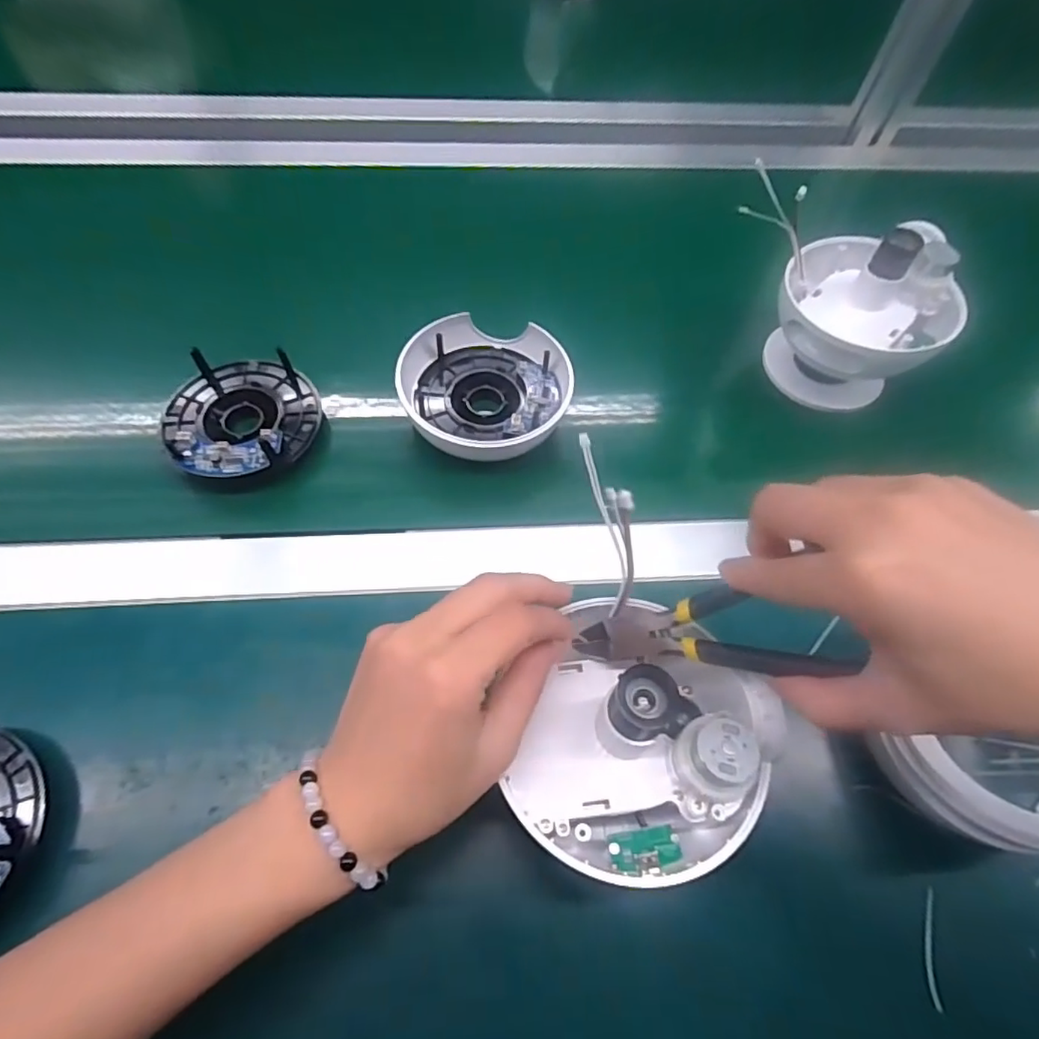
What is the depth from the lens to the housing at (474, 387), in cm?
41.9
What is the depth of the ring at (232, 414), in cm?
40.3
